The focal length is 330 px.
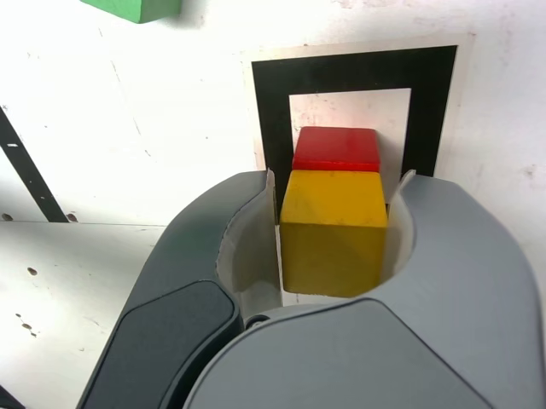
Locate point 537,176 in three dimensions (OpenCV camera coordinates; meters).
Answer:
(0.146, -0.015, 0.180)

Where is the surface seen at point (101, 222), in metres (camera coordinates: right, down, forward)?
(-0.133, 0.014, 0.261)

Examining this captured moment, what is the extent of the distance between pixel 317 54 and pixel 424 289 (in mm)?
135

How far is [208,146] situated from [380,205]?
0.386ft

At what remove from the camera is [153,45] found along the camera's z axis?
0.574ft

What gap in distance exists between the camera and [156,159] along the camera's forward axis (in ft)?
0.712

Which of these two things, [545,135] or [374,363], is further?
[545,135]

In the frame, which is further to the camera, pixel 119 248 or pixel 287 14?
pixel 119 248

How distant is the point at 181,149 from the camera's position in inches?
8.24

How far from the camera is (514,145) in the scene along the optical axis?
0.172 metres

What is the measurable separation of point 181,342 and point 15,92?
0.223 m

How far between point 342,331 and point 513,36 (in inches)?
6.35

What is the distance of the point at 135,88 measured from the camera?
191 millimetres

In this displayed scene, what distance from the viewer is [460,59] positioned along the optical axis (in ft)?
0.506

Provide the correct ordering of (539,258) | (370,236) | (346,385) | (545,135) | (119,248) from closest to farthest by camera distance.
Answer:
(346,385) < (370,236) < (545,135) < (539,258) < (119,248)

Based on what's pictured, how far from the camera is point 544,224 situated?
19.5cm

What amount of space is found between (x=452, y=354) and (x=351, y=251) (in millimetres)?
69

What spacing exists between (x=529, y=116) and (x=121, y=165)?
238 mm

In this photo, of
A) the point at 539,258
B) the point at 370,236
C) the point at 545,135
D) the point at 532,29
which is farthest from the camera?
the point at 539,258

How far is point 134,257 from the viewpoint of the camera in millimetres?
279

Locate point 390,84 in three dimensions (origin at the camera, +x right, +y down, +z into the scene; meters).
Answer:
(0.060, -0.060, 0.166)

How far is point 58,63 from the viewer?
19.0 centimetres

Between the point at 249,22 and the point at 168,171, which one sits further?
the point at 168,171
